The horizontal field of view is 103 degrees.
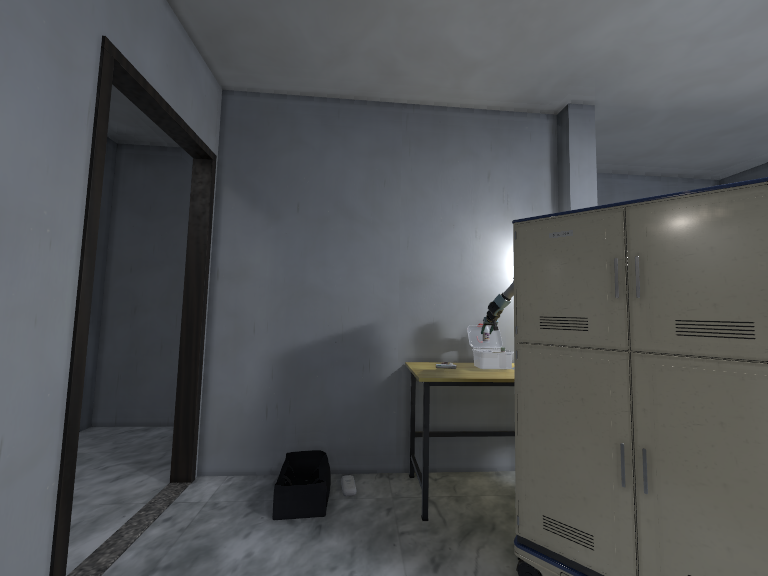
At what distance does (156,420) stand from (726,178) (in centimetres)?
609.7

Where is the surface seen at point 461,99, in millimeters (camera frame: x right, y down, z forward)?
(543, -1321, 2161)

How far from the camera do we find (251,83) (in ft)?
6.738

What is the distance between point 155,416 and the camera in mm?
2712

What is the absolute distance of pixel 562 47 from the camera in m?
1.722

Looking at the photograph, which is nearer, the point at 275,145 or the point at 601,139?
the point at 275,145

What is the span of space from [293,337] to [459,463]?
1.389m

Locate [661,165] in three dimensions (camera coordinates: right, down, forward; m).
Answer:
(2.730, -1.205, 3.032)

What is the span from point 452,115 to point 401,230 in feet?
3.067

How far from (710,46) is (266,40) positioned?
2452 millimetres

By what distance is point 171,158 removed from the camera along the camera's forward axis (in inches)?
113.60

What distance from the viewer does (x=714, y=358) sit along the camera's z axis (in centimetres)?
90.7

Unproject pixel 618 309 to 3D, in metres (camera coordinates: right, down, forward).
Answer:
(0.805, 0.074, 1.058)

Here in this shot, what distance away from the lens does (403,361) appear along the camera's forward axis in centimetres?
207.9

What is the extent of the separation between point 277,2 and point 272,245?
4.150 ft

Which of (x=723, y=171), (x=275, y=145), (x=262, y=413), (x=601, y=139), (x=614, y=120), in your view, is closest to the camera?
(x=262, y=413)

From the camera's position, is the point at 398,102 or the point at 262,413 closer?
the point at 262,413

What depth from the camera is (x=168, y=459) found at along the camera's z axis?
213.2 cm

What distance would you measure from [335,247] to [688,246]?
5.640 feet

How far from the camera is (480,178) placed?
7.274 ft

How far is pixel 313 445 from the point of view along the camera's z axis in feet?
6.545

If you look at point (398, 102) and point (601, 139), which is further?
point (601, 139)

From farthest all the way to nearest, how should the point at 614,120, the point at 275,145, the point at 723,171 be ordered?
1. the point at 723,171
2. the point at 614,120
3. the point at 275,145
